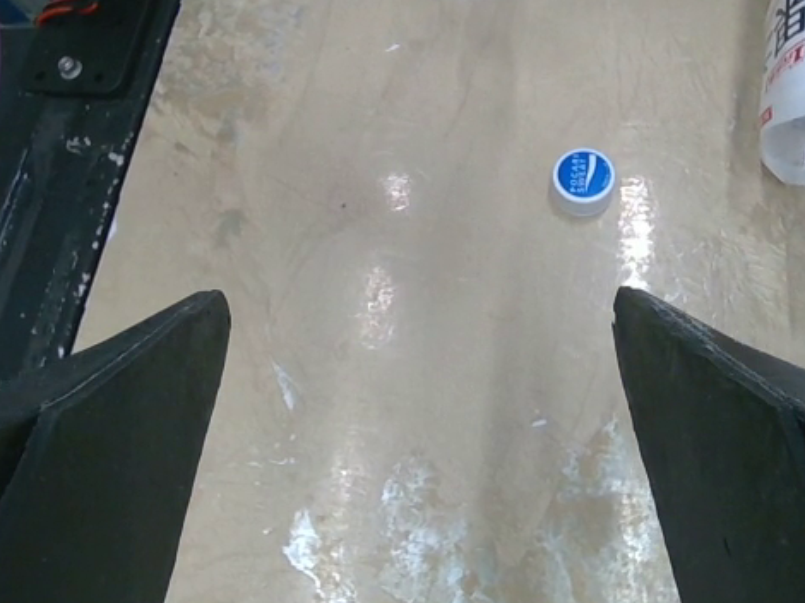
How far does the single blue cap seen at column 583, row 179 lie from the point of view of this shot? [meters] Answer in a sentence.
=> From the lens, the single blue cap seen at column 583, row 179 is about 0.32 m away.
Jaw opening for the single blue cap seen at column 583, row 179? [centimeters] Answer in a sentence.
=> A grasp on the single blue cap seen at column 583, row 179 requires a jaw opening of about 3 cm.
